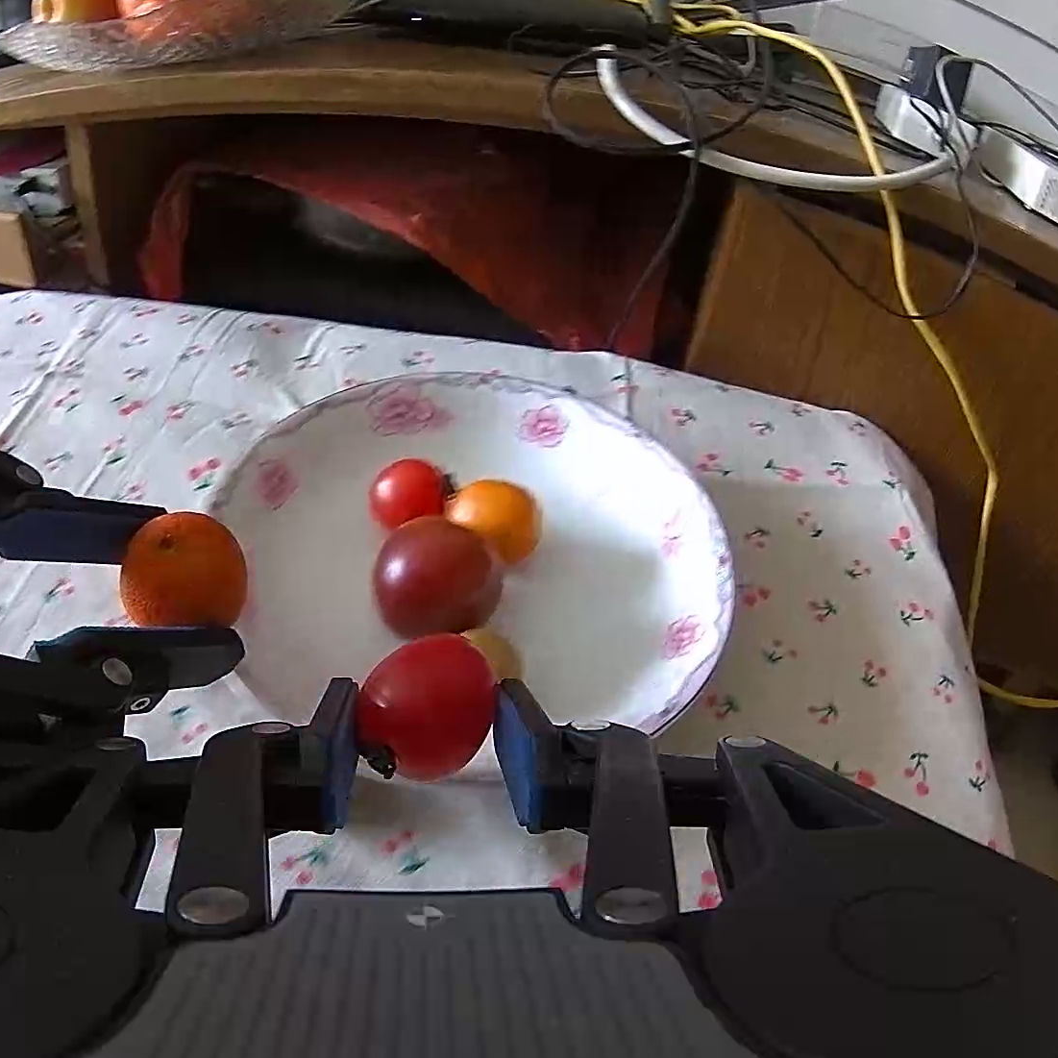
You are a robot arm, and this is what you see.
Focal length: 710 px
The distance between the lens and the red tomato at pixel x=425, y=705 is 13.4 centimeters.
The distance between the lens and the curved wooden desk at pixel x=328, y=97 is 30.4 centimeters.
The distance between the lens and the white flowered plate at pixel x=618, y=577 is 24.8 centimeters.
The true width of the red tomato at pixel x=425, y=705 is 2.6 centimeters.
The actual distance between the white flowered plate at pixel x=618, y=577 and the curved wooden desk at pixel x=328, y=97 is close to 26.4 centimeters.
